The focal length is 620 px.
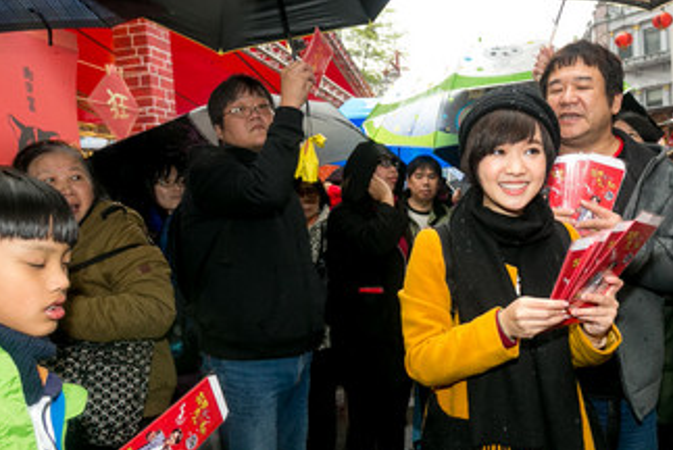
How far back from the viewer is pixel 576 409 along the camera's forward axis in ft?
6.00

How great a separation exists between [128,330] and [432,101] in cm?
393

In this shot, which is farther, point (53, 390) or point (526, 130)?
point (526, 130)

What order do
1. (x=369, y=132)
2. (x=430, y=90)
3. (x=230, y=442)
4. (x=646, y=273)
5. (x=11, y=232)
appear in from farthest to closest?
1. (x=369, y=132)
2. (x=430, y=90)
3. (x=230, y=442)
4. (x=646, y=273)
5. (x=11, y=232)

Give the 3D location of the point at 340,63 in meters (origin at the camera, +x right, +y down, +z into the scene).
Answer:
(0.16, -3.45, 13.40)

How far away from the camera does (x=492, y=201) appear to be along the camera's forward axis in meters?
2.00

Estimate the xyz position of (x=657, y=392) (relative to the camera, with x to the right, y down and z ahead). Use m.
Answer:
(1.26, 0.66, 2.24)

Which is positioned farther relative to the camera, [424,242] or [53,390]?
[424,242]

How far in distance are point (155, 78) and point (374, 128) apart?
8.40ft

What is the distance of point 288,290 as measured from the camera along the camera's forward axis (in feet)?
9.10

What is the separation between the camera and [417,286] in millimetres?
1951

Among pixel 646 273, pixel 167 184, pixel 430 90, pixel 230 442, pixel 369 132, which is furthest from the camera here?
pixel 369 132

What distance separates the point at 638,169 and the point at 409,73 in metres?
4.46

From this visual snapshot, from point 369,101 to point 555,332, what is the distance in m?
7.59

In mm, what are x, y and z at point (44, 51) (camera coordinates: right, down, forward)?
(-1199, -731, 2843)

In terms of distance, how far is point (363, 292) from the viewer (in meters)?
3.61

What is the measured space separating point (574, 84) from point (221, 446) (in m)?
2.22

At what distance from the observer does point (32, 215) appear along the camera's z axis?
155 centimetres

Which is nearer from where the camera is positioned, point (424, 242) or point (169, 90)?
point (424, 242)

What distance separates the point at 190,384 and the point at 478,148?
209 centimetres

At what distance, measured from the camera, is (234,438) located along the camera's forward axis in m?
2.74

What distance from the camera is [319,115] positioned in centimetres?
481

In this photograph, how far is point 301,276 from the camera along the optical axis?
2.84 metres
